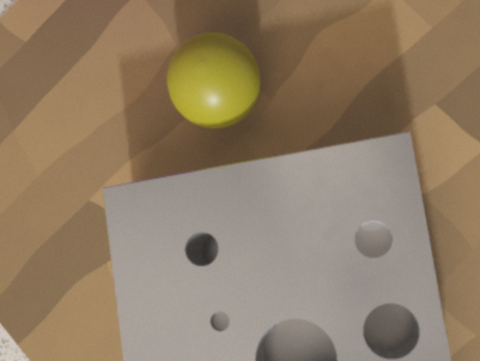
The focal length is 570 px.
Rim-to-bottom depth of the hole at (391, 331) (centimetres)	2
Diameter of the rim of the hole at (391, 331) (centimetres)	2
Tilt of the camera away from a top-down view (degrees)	15
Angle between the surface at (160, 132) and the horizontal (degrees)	0
